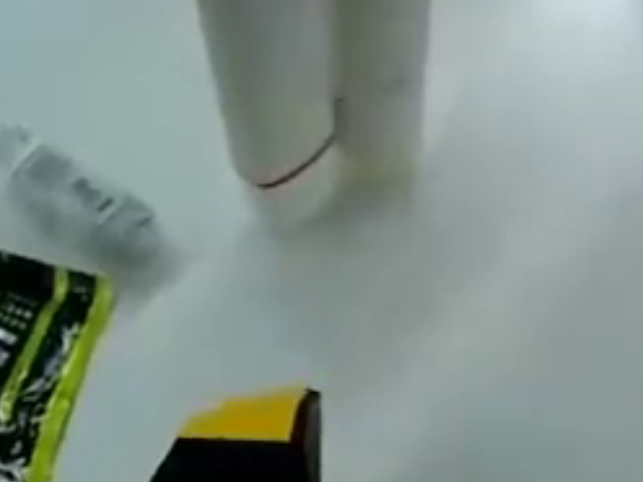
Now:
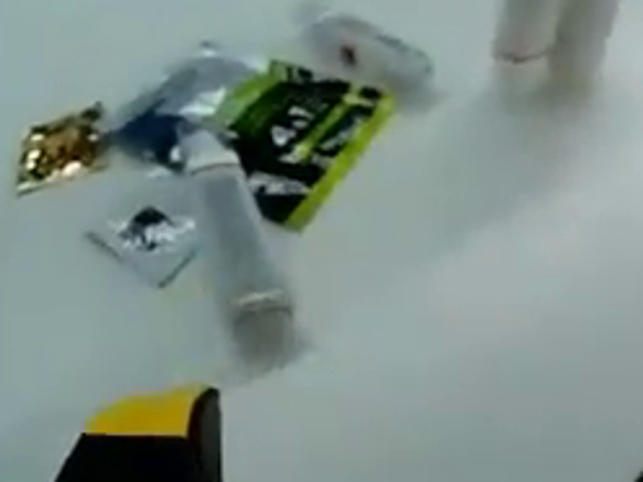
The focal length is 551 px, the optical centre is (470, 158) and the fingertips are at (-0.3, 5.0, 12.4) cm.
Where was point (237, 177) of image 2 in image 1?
out of view
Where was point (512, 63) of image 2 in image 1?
[264, 190]
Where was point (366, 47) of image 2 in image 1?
[61, 208]
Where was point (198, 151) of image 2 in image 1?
out of view
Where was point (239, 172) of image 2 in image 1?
out of view
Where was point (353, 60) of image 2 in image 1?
[53, 229]
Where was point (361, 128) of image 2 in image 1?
[73, 350]
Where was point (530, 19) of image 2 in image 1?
[266, 122]
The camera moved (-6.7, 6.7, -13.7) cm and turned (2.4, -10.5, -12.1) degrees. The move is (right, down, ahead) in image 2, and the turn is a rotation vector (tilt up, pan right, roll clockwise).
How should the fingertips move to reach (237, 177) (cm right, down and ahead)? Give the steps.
Match in image 1: out of view, so can't triangulate
Estimated depth ≈ 23.7 cm
Right of the camera ≈ -10.7 cm
Down from the camera ≈ 0.9 cm
From the fingertips = (right, down, depth) − fingertips = (-10.7, 0.9, 23.7) − (-0.3, 5.0, 12.4) = (-10.4, -4.1, 11.3) cm
Between the fingers? no
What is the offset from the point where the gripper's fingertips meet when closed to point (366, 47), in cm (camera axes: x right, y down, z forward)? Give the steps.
Match in image 1: (61, 208)
Lens distortion: too large to triangulate
Estimated depth ≈ 34.1 cm
Right of the camera ≈ -6.6 cm
Down from the camera ≈ -7.0 cm
From the fingertips = (right, down, depth) − fingertips = (-6.6, -7.0, 34.1) − (-0.3, 5.0, 12.4) = (-6.3, -12.0, 21.7) cm
Between the fingers? no
